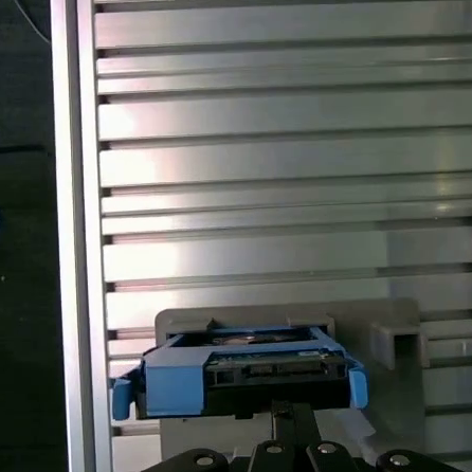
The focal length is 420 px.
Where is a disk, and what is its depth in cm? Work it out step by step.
Pixel: (240, 371)
Edges: (118, 377), (363, 369)
Size in pixels = sqrt((363 - 118)^2 + (377 - 369)^2) = 245 px
True size: about 11.5 cm
Depth = focal length * true size / size in pixels = 420 * 11.5 / 245 = 19.7 cm
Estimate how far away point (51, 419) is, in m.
1.146
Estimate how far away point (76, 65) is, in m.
0.356
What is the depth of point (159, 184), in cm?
35.3
